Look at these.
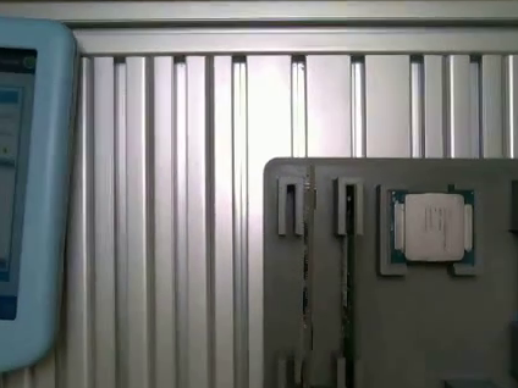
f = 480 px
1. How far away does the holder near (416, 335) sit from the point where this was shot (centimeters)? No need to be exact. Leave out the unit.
30
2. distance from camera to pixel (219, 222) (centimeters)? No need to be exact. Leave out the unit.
32
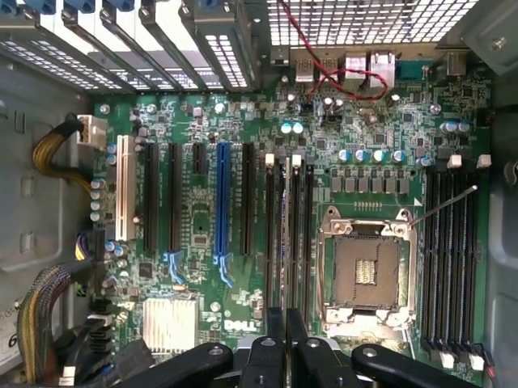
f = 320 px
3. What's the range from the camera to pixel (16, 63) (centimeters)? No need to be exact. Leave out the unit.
20
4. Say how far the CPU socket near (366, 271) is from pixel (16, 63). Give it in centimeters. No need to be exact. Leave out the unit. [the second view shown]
29
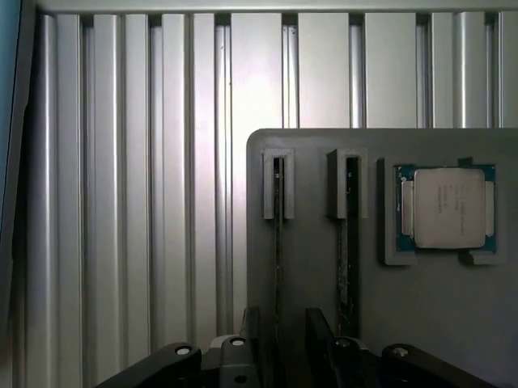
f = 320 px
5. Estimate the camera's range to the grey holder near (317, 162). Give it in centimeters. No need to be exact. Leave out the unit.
18
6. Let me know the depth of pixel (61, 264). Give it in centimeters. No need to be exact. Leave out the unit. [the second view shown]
21
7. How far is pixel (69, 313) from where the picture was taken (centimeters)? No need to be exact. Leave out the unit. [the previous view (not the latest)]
27
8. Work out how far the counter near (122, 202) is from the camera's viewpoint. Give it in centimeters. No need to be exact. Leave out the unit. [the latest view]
19
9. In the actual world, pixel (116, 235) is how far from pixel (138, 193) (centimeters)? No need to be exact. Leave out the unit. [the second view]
4
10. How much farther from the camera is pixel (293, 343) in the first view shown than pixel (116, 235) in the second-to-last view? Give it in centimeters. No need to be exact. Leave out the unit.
5
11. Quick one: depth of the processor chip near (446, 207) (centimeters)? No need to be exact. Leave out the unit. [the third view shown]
16
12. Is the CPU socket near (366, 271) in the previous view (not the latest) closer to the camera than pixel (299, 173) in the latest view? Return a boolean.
False
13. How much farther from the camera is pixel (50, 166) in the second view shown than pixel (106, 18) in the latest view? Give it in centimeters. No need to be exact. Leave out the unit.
3
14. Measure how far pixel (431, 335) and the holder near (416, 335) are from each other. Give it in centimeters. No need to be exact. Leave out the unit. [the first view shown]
1
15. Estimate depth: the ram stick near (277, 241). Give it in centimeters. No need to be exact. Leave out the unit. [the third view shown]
17
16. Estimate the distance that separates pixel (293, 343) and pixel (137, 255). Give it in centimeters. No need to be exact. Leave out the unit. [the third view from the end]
12
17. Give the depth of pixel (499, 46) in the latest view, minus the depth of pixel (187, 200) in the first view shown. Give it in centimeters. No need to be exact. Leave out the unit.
-13
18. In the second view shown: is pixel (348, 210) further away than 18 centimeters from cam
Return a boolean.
True
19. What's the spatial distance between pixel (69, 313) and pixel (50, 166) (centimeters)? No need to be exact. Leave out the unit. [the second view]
13
